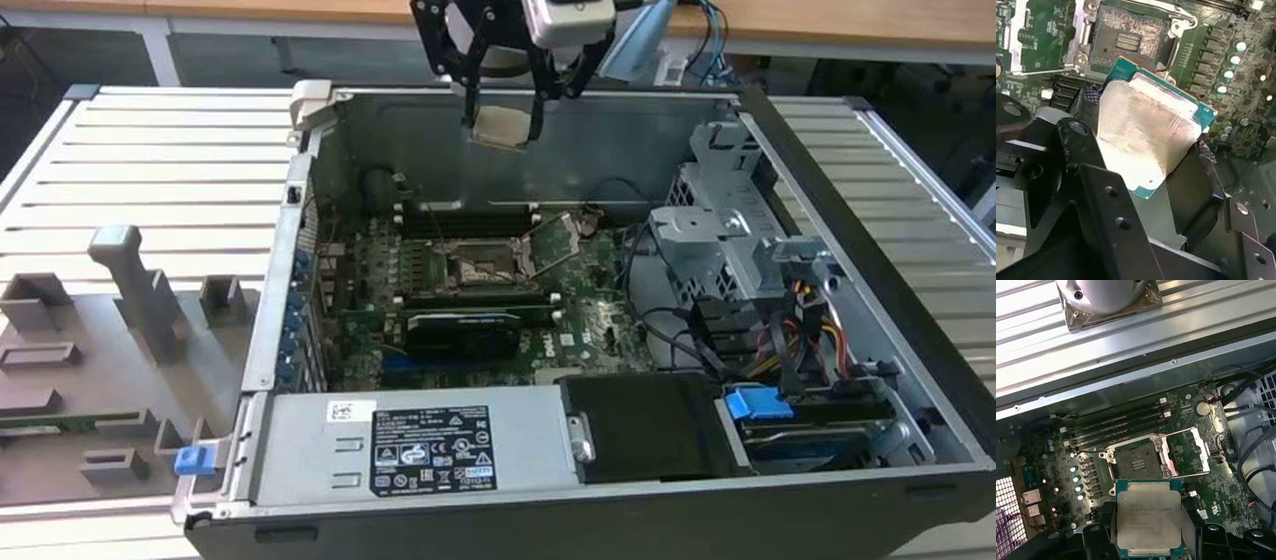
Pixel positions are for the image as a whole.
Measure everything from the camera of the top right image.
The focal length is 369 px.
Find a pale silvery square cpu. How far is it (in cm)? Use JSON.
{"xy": [1141, 135], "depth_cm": 14.5}
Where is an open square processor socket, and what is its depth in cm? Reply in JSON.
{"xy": [1131, 38], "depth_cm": 30.6}
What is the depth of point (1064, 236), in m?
0.079
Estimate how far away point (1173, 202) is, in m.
0.145
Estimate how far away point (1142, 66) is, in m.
0.320
